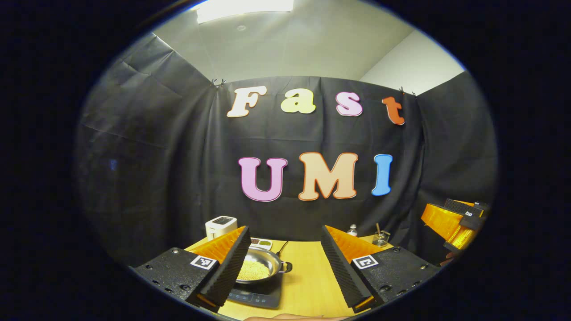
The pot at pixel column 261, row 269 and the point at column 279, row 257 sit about 17.7 cm from each other.
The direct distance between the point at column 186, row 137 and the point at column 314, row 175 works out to 89.1 cm.
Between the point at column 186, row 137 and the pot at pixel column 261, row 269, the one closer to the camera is the pot at pixel column 261, row 269.
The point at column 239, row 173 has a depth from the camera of 88.1 cm.
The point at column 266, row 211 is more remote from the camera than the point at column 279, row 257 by 25.3 cm.
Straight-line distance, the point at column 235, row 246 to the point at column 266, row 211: 78.2 cm.
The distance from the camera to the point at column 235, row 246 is 9.4 cm.
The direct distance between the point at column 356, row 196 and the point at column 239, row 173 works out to 74.6 cm.
